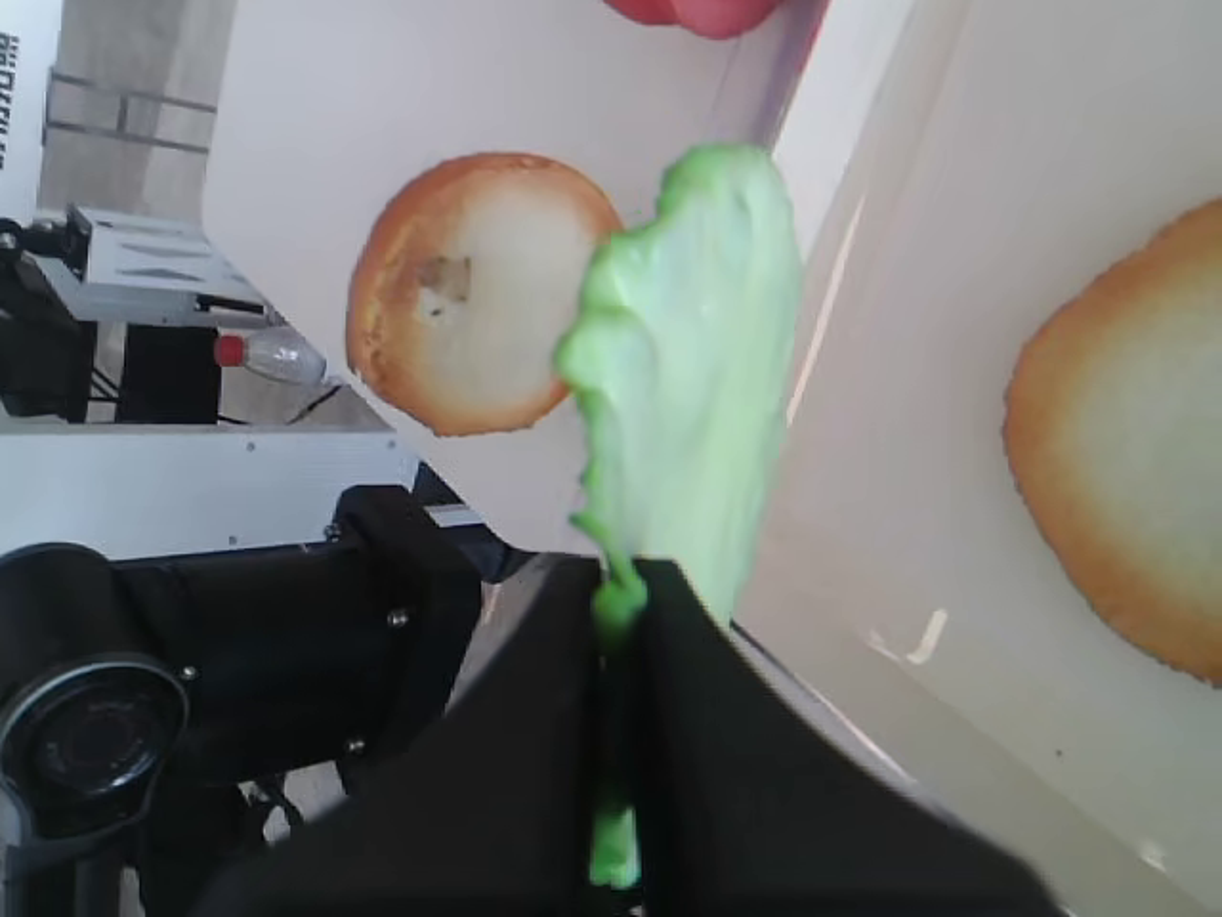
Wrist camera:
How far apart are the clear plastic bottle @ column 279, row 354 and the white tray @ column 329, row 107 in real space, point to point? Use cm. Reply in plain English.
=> 59 centimeters
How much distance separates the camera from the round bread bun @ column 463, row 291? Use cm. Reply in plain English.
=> I'd estimate 28 centimeters.
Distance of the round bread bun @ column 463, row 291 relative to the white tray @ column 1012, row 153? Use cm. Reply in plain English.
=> approx 16 centimeters
